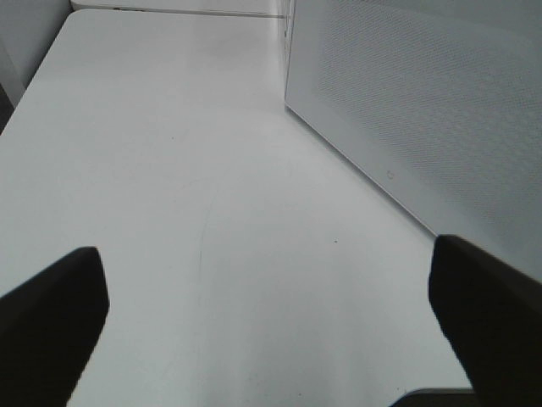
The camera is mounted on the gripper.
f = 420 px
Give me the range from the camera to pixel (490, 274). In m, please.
About 0.095 m from the camera.
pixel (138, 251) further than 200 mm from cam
Yep
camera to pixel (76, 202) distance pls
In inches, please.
17.2 in or so.
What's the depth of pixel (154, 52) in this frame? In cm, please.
I'd say 61.8 cm.
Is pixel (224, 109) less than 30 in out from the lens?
Yep
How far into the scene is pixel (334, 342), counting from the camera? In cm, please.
I'd say 35.5 cm.
